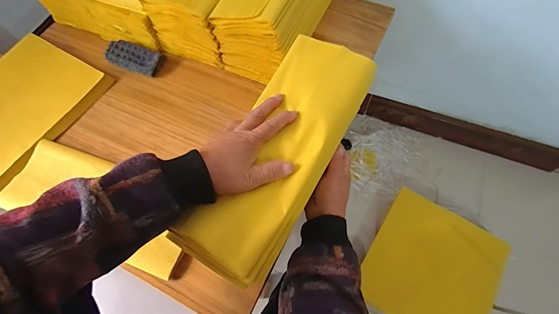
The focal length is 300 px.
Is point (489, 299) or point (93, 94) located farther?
point (489, 299)

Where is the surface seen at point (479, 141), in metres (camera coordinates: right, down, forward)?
(0.622, -0.047, 0.924)

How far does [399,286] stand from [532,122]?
56.2cm

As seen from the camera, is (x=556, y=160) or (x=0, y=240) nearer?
(x=0, y=240)

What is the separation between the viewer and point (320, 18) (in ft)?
1.988

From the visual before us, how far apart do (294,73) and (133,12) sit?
333 mm

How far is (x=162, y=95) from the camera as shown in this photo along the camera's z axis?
0.557 meters

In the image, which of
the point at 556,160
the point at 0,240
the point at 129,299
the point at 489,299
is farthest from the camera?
the point at 556,160

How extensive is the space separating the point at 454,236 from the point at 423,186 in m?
0.222

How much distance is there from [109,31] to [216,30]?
267 millimetres

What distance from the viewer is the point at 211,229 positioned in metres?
0.312

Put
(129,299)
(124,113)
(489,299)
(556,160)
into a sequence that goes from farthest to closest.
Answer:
1. (556,160)
2. (129,299)
3. (489,299)
4. (124,113)

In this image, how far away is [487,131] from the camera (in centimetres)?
88.3

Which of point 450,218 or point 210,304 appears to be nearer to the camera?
point 210,304

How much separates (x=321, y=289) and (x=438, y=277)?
1.599 feet

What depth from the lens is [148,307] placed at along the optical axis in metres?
0.783

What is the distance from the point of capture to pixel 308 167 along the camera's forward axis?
0.350 meters

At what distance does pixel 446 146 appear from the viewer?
0.963 metres

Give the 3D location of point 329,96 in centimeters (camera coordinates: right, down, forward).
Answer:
(6.5, -7.8, 38.4)

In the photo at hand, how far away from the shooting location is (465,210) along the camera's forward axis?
85.6 cm

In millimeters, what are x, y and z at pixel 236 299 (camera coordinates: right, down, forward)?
(-58, 192, 399)

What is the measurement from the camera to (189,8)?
0.464 metres

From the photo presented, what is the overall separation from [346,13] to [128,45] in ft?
1.436
